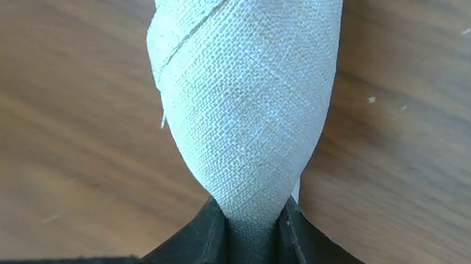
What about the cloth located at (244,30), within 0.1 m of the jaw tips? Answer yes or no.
yes
